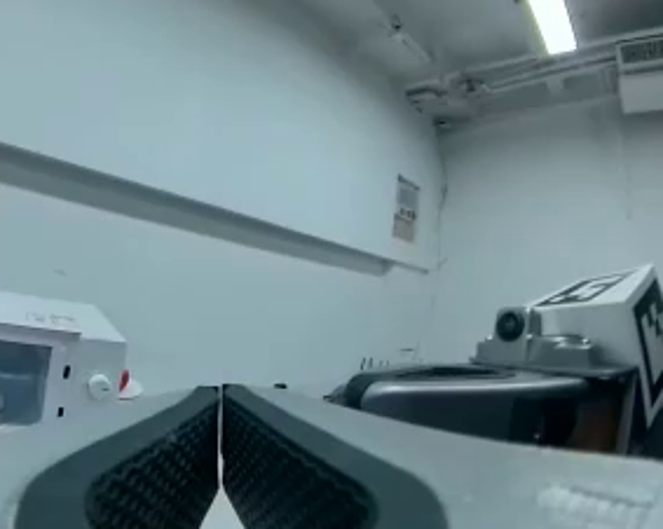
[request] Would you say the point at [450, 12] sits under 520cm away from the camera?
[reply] yep
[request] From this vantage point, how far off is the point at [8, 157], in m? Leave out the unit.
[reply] 1.074
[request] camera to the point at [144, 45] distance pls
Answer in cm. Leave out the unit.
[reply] 137.2
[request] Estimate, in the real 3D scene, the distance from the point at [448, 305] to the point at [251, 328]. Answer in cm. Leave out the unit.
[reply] 224.9
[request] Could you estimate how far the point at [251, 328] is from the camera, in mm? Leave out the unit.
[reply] 2218
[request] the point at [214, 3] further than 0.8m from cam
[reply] yep
